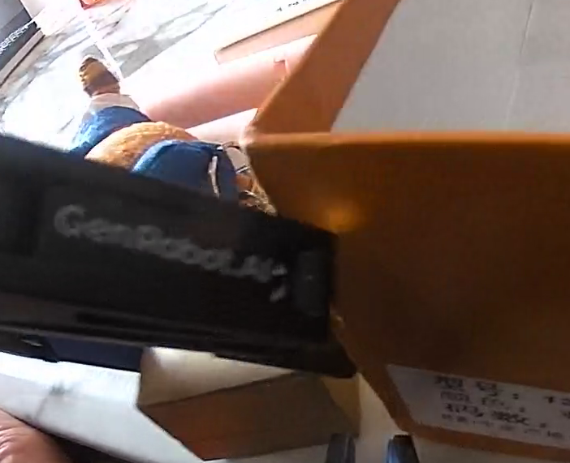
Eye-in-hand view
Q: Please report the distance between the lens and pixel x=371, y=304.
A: 12.0 cm
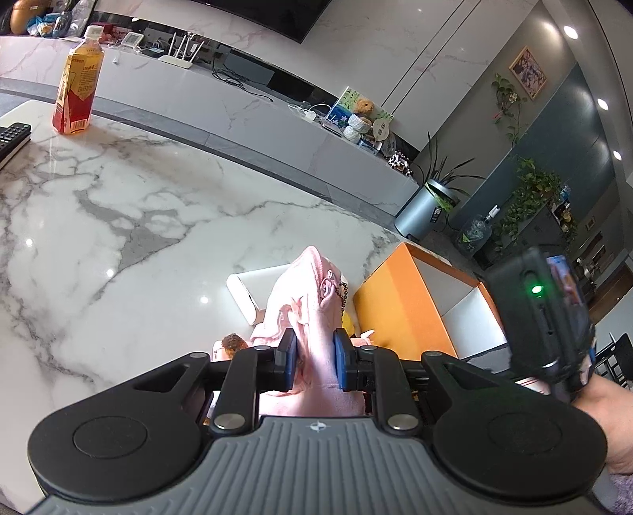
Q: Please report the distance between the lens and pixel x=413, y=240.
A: 192.4 cm
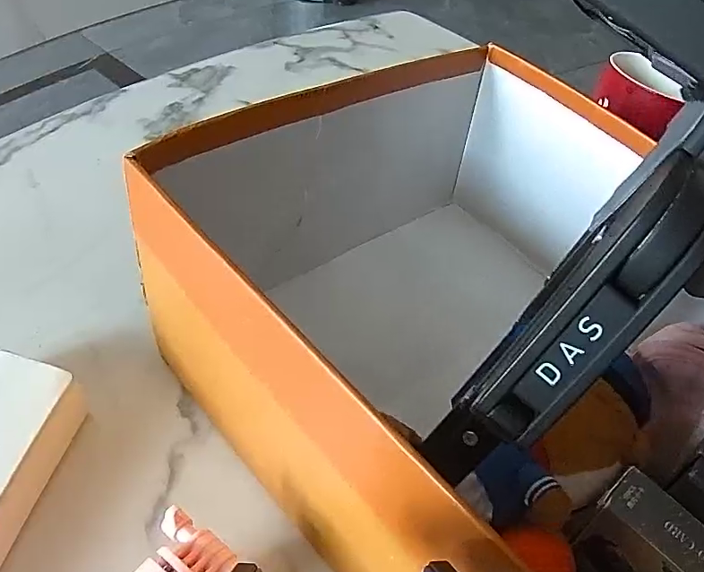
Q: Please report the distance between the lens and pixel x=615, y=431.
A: 23.0 cm
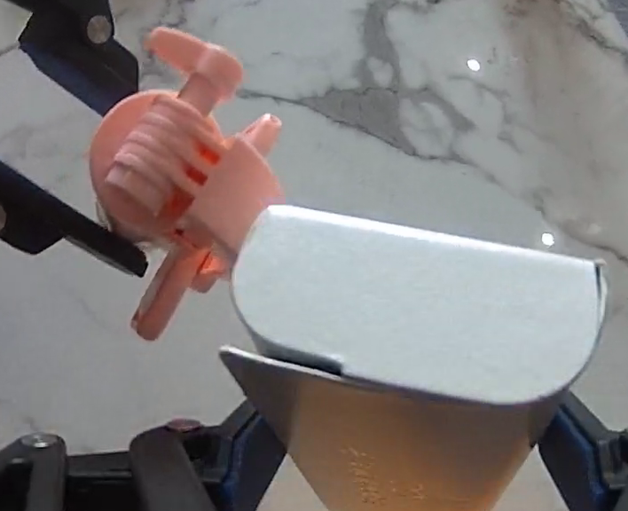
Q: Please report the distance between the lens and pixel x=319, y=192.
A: 42.0 cm
